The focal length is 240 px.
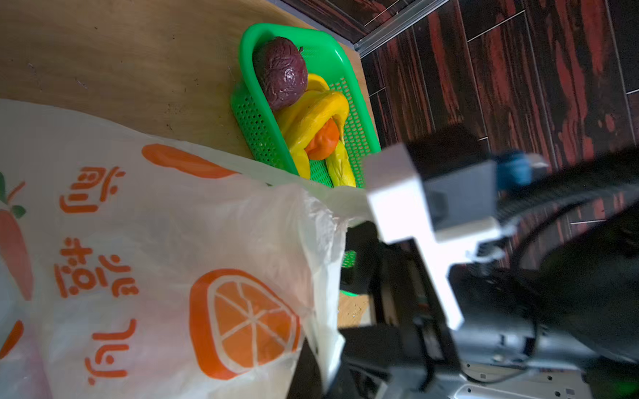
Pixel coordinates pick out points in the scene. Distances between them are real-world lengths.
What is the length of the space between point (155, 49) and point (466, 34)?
26.41 inches

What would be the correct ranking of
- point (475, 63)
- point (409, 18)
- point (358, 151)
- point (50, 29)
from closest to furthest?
point (50, 29)
point (358, 151)
point (475, 63)
point (409, 18)

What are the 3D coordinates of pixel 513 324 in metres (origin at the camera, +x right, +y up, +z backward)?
(0.110, -0.066, -0.136)

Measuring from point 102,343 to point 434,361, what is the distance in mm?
175

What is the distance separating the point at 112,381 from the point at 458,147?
20.0 centimetres

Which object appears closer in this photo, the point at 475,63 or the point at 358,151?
the point at 358,151

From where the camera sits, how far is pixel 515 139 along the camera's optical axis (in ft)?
1.891

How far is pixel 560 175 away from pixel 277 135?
256mm

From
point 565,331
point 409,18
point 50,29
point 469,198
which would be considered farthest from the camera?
point 409,18

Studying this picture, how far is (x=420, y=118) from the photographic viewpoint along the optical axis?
69.8cm

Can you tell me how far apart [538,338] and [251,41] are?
35.1 centimetres

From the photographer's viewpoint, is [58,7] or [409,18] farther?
[409,18]

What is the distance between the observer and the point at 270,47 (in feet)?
0.960

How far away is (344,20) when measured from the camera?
635 millimetres

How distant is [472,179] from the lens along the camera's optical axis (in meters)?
0.087

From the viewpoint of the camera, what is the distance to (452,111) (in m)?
0.647

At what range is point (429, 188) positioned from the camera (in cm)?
9.0

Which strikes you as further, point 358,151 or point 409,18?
point 409,18

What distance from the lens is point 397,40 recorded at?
71.0 cm

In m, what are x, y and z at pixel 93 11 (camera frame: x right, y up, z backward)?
(-0.235, 0.182, -0.260)

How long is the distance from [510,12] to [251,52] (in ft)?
2.022

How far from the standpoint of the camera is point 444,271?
11.1cm

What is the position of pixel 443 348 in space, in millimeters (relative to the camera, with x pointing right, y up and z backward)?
(60, -68, -116)
